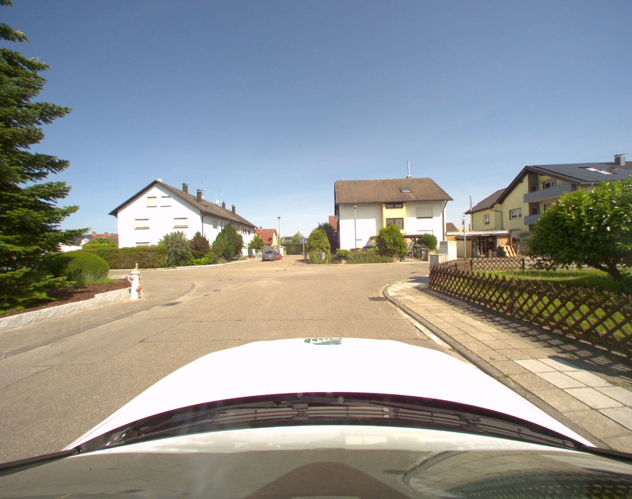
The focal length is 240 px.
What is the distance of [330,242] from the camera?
117 ft

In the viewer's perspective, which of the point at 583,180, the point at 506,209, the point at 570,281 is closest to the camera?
the point at 570,281

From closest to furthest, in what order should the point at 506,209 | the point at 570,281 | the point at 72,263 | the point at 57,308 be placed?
the point at 57,308 < the point at 570,281 < the point at 72,263 < the point at 506,209

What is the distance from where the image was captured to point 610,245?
5080 mm

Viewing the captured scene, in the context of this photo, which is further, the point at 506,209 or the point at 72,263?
the point at 506,209

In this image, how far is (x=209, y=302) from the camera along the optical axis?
23.6 feet

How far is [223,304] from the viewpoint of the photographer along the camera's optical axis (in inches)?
268

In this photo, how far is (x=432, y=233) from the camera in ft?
92.6

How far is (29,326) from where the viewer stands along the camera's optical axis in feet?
17.2

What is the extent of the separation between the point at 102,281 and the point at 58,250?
3537 mm

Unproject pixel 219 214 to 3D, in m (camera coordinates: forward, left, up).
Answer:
(34.25, 13.85, 5.00)

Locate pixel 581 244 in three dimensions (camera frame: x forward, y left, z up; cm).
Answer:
(538, -615, 12)

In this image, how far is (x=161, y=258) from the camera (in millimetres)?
22637

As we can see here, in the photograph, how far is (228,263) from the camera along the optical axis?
2959 centimetres

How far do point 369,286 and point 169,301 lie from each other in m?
6.98

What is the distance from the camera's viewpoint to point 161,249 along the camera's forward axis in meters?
22.5

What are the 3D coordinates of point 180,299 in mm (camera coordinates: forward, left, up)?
(8121, 4559, -1680)

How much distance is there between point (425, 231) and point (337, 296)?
24635mm

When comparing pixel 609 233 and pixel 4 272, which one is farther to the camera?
pixel 4 272

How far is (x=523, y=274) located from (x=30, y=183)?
15.5 m

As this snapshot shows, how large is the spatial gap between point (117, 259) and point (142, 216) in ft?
28.0

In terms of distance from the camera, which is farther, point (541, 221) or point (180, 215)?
point (180, 215)

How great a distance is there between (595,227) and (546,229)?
897 millimetres
